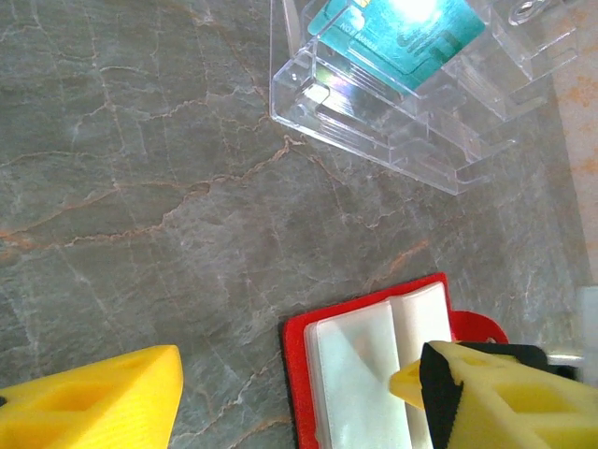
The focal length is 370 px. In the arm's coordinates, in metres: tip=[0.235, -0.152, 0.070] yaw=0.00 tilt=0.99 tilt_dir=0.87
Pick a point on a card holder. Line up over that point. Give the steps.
Card holder: at (297, 374)
Spot straight below the gripper: (188, 348)
Gap right in the picture: about 0.050 m
Gap up in the picture: about -0.014 m
Picture right, in the arm's axes = (cos(yaw), sin(yaw)) = (cos(0.00), sin(0.00)) = (1.000, 0.000)
Picture up, in the arm's axes = (-sin(yaw), cos(yaw)) = (0.000, 1.000)
Move = gap right * picture right + gap up * picture up = 0.050 * (1.000, 0.000) + (-0.014) * (0.000, 1.000) = (0.050, -0.014) m
Target = tip + move = (0.235, -0.152) + (0.050, -0.014) = (0.285, -0.166) m
Length of the move = sqrt(0.050^2 + (-0.014)^2) = 0.052 m
Already lined up (within 0.02 m)? 0.052 >= 0.02, so no
